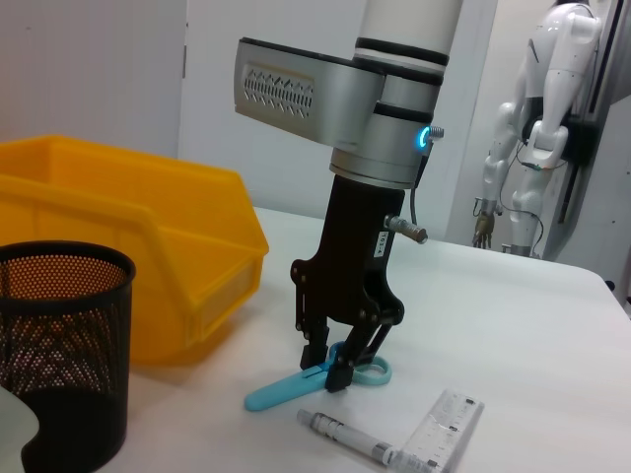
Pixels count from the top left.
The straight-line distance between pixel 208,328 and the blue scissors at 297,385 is 7.3 cm.
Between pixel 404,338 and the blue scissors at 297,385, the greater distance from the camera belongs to pixel 404,338.
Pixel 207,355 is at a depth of 45.2 cm.
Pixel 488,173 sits 238.3 cm from the camera.
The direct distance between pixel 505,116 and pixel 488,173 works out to 23.7 cm.
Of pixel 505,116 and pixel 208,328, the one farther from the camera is pixel 505,116.
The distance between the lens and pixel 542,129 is 182.1 cm.
